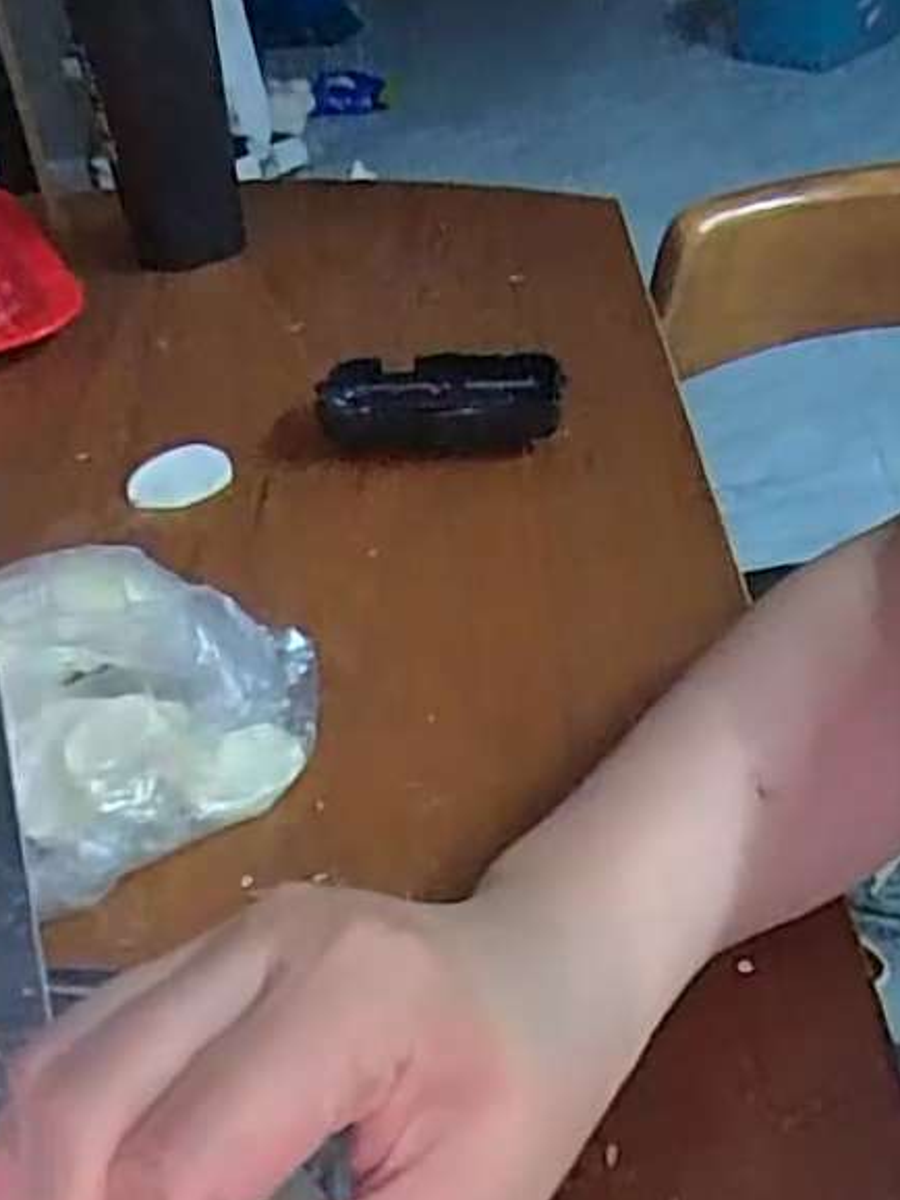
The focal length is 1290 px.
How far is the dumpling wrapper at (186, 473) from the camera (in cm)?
58.0
